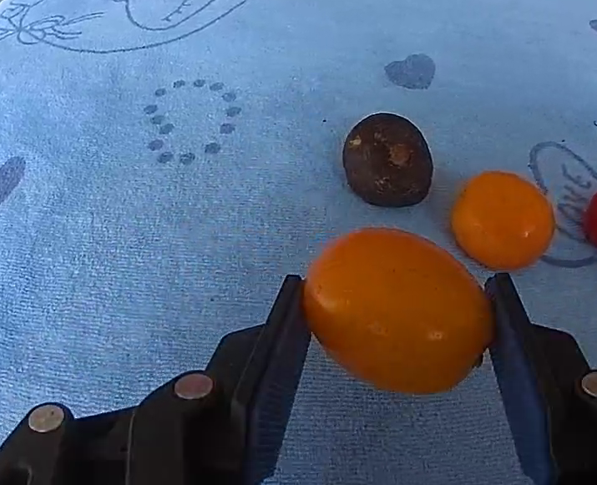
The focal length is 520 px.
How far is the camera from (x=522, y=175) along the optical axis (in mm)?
231

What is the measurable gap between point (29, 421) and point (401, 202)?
16.7cm

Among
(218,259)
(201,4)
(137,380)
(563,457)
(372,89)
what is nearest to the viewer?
(563,457)

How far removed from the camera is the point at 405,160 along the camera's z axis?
208 mm

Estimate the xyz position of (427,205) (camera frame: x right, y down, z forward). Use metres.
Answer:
(0.055, -0.016, 0.217)

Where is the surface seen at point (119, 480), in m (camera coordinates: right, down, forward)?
(-0.032, 0.041, 0.078)

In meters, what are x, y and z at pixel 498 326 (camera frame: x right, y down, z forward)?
(0.043, 0.020, 0.107)

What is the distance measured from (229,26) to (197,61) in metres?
0.045

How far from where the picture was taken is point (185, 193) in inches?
8.63

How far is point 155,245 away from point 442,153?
0.140 meters

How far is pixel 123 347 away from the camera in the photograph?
17.1 cm

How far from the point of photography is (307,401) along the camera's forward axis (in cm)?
16.0

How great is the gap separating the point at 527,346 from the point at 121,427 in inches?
3.03

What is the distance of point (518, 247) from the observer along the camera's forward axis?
0.591 ft

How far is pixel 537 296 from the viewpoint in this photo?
7.29 inches

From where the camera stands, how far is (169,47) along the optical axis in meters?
0.295

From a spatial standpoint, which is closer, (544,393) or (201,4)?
(544,393)

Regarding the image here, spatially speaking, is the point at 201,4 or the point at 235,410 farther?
the point at 201,4

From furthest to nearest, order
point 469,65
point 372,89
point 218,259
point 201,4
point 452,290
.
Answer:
point 201,4 → point 469,65 → point 372,89 → point 218,259 → point 452,290

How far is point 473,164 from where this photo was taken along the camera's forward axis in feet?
0.772

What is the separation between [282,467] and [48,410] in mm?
84

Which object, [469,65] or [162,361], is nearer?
[162,361]

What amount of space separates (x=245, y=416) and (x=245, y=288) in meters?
0.107
